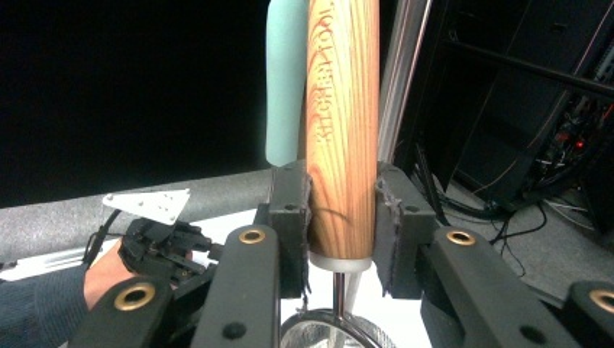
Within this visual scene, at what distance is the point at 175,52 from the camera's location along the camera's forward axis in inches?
40.41

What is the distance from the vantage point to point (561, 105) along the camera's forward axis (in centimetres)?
120.7

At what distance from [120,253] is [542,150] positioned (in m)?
1.654

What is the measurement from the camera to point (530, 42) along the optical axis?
50.89 inches

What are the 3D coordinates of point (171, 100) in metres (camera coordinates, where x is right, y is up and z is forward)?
(-0.478, 0.258, 1.113)

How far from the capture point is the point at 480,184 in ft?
5.244

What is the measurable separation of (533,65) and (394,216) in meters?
1.215

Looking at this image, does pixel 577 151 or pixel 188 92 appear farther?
pixel 577 151

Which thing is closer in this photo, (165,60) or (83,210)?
(165,60)

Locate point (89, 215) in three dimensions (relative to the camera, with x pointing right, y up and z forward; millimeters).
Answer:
(-939, -180, 1351)

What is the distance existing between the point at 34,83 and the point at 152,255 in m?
0.923

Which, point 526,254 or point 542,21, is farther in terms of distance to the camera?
point 526,254

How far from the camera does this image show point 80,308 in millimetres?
359

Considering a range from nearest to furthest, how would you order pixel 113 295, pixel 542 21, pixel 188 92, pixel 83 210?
1. pixel 113 295
2. pixel 188 92
3. pixel 542 21
4. pixel 83 210

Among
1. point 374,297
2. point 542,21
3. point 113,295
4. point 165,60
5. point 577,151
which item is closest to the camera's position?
point 113,295

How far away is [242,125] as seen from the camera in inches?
50.62

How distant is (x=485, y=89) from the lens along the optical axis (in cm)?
134.4

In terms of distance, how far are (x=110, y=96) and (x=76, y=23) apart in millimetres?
222

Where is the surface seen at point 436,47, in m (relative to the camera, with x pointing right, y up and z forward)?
(0.540, 0.524, 1.300)

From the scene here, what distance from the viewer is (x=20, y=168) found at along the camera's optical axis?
1049 mm

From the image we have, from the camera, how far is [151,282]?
6.1 cm

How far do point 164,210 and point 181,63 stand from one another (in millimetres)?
857

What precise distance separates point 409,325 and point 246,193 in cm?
111.0
